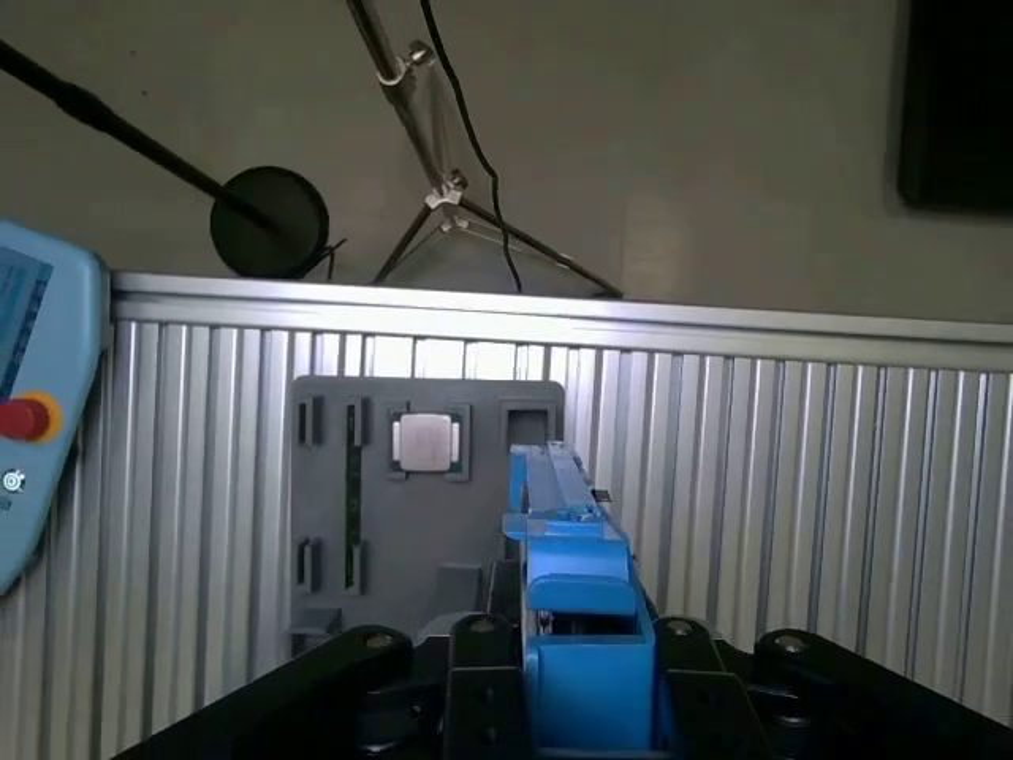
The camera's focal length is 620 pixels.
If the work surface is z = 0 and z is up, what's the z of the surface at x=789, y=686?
381mm
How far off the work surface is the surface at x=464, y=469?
18mm
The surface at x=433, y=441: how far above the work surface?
23mm
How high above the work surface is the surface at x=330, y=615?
19mm
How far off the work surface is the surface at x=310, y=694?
395mm
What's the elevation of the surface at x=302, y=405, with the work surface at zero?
27mm
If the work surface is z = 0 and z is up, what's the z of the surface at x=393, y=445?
22mm
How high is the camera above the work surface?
478mm
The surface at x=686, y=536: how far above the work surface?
0mm
